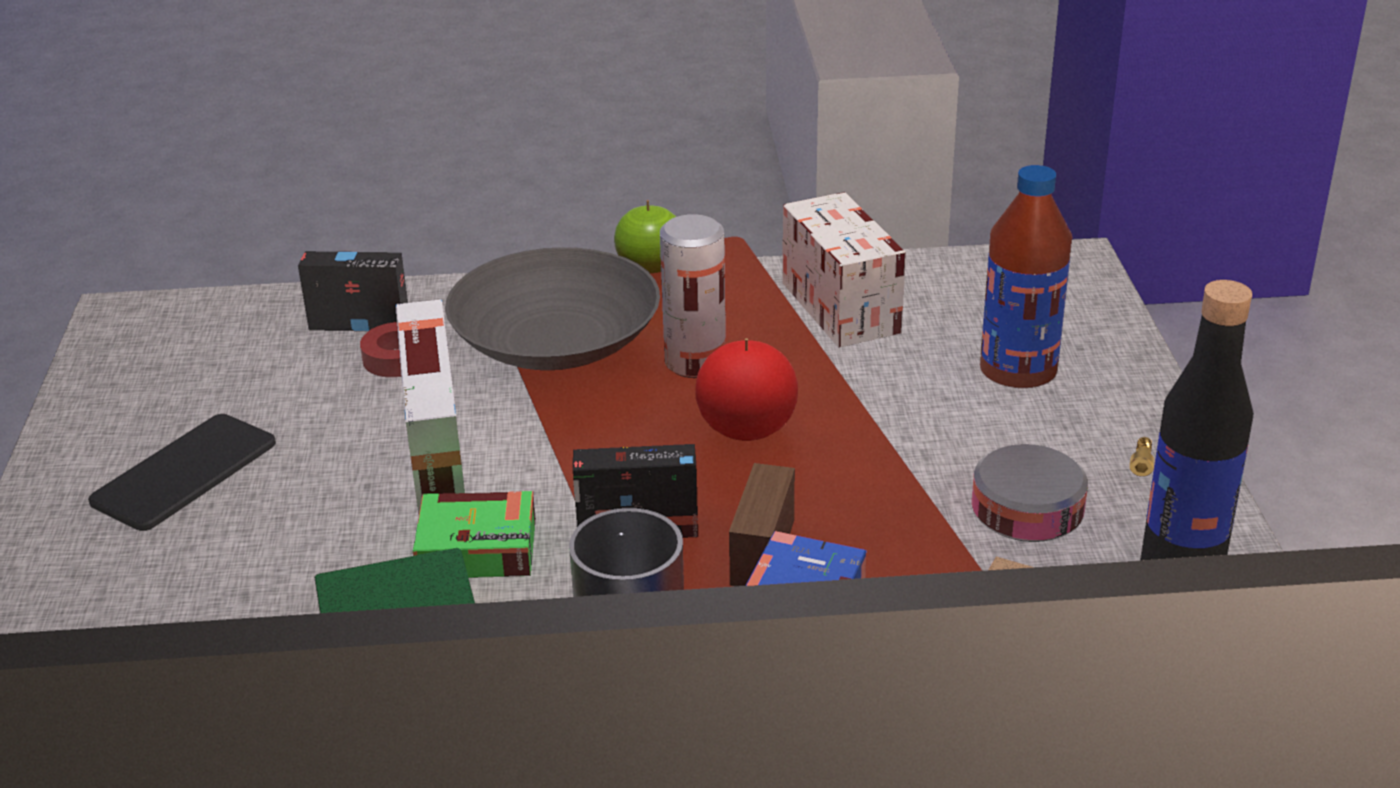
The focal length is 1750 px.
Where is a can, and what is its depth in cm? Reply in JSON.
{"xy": [692, 291], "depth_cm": 144.2}
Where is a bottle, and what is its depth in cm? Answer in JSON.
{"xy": [1203, 437], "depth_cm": 117.7}
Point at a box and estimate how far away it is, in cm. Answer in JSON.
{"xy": [351, 289], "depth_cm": 154.8}
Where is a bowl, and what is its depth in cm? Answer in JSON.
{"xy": [552, 307], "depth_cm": 158.8}
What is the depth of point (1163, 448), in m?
1.208
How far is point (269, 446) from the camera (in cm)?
141.7
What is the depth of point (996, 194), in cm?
362.0
